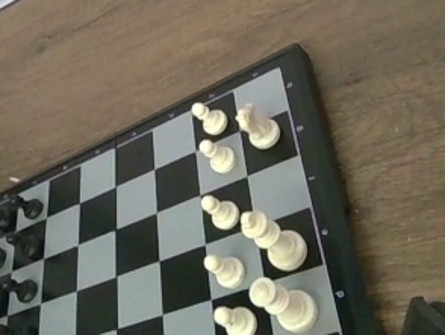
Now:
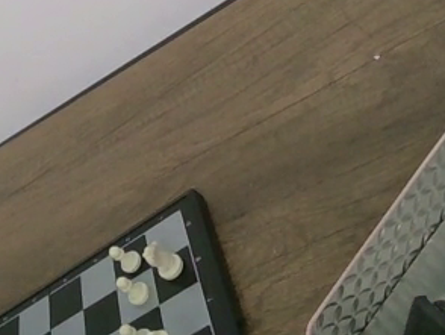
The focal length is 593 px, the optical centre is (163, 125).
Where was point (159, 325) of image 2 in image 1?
[247, 199]
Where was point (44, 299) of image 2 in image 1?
[110, 152]
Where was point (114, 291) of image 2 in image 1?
[192, 154]
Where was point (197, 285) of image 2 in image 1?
[297, 159]
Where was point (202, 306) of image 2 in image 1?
[301, 185]
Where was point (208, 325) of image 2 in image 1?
[308, 207]
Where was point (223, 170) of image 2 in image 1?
[335, 24]
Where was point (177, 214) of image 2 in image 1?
[276, 72]
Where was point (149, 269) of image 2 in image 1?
[236, 133]
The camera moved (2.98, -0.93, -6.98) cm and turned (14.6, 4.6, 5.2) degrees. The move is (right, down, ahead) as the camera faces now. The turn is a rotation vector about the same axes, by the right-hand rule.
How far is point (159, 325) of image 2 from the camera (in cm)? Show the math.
Same point in image 1: (247, 199)
Lens distortion: small
Without the rotation = (247, 199) rotated by (-14.6, -4.6, -5.2) degrees = (216, 353)
Shift in x = 216 - 159 = 57 px
Pixels from centre = 216 - 163 = 53 px
Depth = (focal length * move right - pixels from centre * move ahead) / shift = (593 * 2.98 - 53 * (-6.98)) / 57 = (1767.14 - (-369.94)) / 57 = 2137.08 / 57 = 37.5 cm
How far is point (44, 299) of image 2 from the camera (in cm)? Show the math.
Same point in image 1: (110, 152)
Lens distortion: small
Without the rotation = (110, 152) rotated by (-14.6, -4.6, -5.2) degrees = (68, 317)
Shift in x = 68 - 44 = 24 px
Pixels from centre = 68 - 163 = -95 px
Depth = (focal length * move right - pixels from centre * move ahead) / shift = (593 * 2.98 - (-95) * (-6.98)) / 24 = (1767.14 - 663.1) / 24 = 1104.04 / 24 = 46.0 cm
